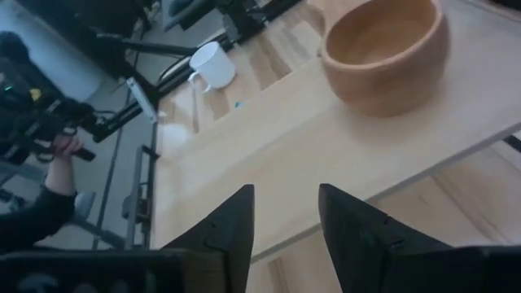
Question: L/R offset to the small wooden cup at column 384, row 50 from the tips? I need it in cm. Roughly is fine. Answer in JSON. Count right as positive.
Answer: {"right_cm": 10}

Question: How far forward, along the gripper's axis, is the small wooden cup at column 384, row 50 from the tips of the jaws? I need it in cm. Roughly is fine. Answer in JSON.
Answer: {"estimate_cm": 16}

